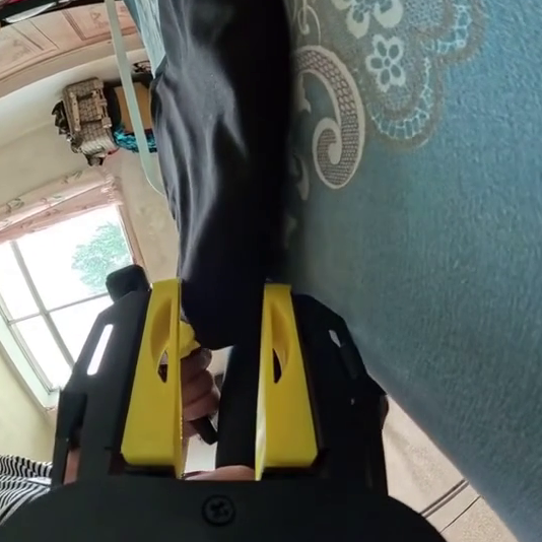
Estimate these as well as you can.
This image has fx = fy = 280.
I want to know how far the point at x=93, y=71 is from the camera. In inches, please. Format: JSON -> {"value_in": 62.2}
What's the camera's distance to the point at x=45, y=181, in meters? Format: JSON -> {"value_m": 2.390}
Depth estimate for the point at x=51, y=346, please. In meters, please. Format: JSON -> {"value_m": 3.179}
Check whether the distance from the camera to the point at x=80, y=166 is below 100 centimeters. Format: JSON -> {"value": false}
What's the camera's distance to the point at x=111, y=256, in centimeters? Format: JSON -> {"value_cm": 315.2}
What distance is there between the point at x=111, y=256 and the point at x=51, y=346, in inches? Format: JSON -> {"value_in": 67.4}
